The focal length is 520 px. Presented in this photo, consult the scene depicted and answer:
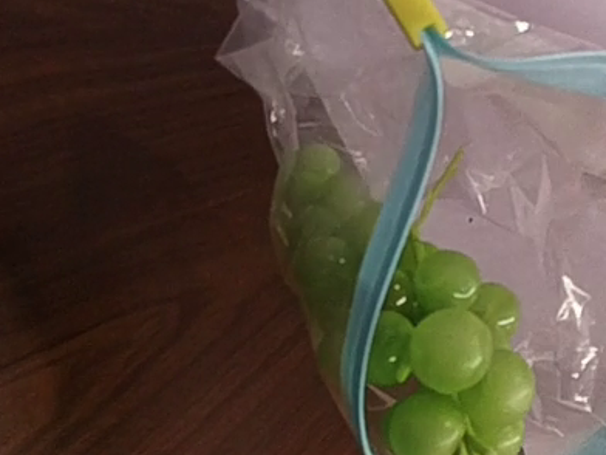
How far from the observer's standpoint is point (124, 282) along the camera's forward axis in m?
0.241

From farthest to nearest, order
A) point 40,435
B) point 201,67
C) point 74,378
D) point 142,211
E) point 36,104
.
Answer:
point 201,67
point 142,211
point 36,104
point 74,378
point 40,435

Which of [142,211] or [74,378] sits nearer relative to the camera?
[74,378]

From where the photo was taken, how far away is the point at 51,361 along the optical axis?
7.76 inches

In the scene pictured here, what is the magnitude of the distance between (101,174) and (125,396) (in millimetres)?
114

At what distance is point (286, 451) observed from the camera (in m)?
0.280

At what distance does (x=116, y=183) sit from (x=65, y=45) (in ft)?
0.294

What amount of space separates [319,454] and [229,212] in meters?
0.160

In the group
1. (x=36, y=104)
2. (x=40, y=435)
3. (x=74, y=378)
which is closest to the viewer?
(x=40, y=435)

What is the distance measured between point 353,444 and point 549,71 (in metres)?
0.289

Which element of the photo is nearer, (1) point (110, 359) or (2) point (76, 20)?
(1) point (110, 359)

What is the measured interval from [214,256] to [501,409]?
0.209 meters

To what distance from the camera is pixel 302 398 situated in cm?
30.7

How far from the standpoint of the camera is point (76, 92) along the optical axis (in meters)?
0.259

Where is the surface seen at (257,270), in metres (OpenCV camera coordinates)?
(-0.028, 0.026, 0.319)

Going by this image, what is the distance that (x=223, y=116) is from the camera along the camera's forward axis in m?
0.349

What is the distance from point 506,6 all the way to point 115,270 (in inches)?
15.73

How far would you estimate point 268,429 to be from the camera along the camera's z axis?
0.276m

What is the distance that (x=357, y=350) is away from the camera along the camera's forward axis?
4.33 inches

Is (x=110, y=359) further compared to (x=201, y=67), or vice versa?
(x=201, y=67)

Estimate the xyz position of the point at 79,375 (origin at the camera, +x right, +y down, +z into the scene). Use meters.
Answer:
(-0.097, 0.064, 0.205)

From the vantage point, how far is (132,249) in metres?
0.252

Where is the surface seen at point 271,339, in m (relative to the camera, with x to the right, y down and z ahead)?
(-0.019, 0.067, 0.306)
